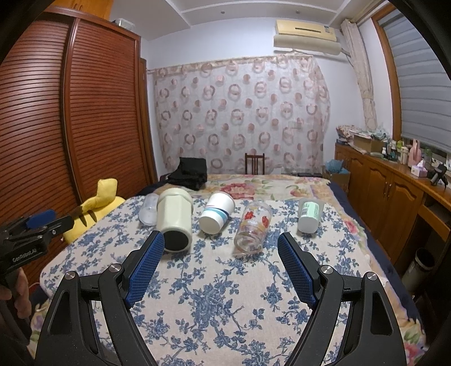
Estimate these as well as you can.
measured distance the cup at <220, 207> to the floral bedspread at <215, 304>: 0.21 meters
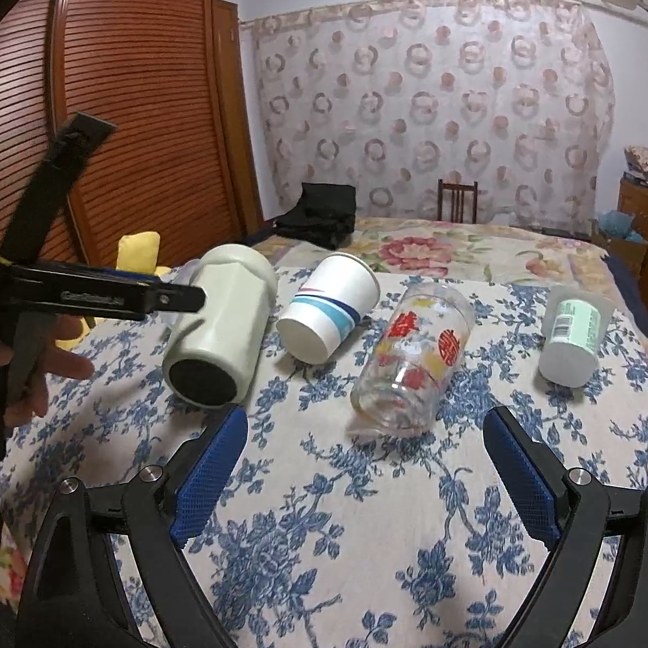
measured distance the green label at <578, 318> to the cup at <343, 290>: 0.19 meters
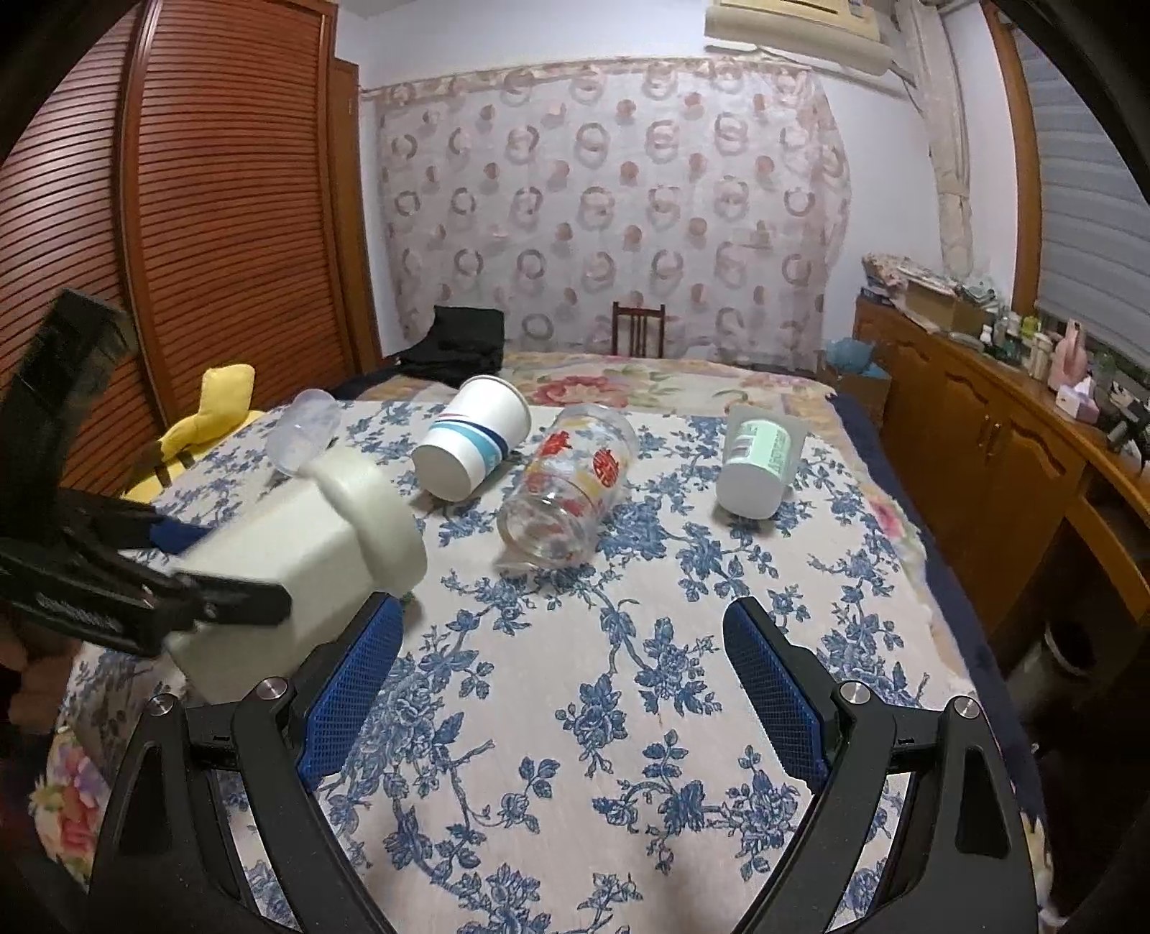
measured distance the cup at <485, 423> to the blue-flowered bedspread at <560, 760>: 0.23 meters
